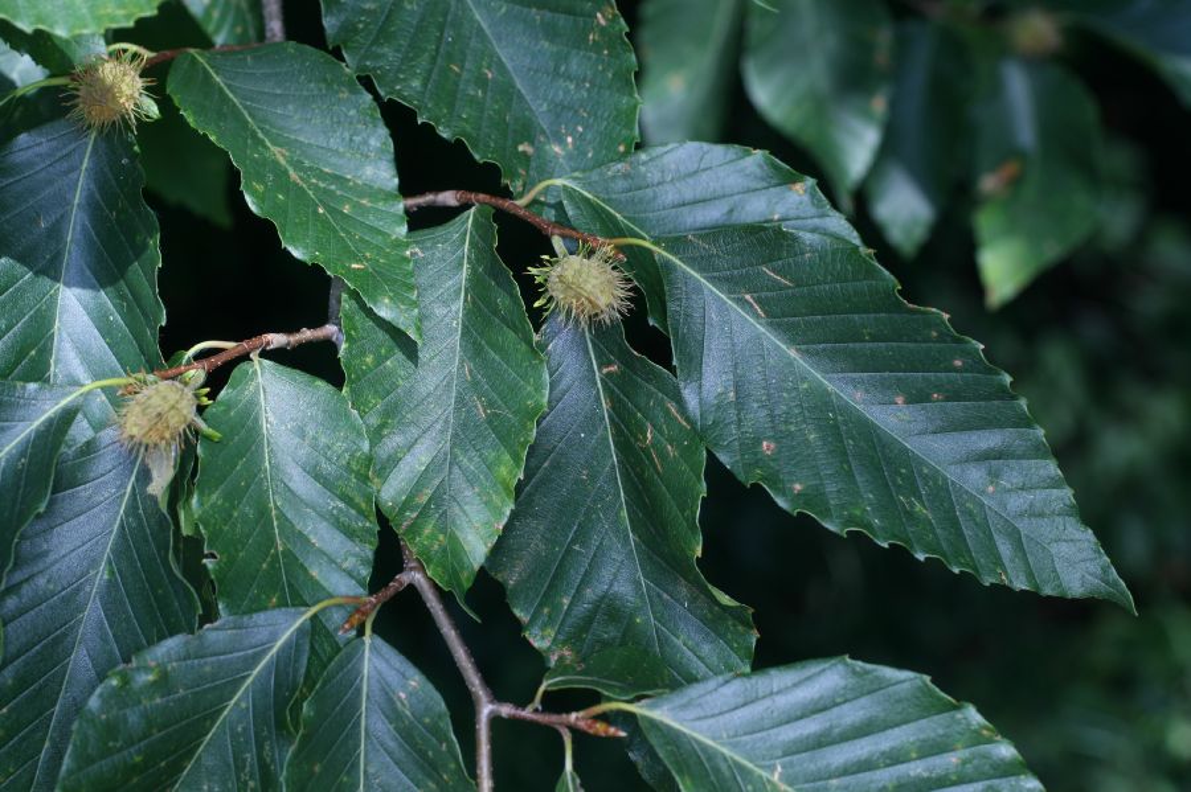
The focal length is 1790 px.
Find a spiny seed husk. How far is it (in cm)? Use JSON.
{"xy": [586, 287], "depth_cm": 32.5}
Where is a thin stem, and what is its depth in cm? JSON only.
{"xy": [503, 206], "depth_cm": 32.9}
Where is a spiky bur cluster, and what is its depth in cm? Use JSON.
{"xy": [162, 422], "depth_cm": 30.6}
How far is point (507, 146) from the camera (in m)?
0.339
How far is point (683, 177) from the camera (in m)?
0.335
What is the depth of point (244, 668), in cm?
30.5
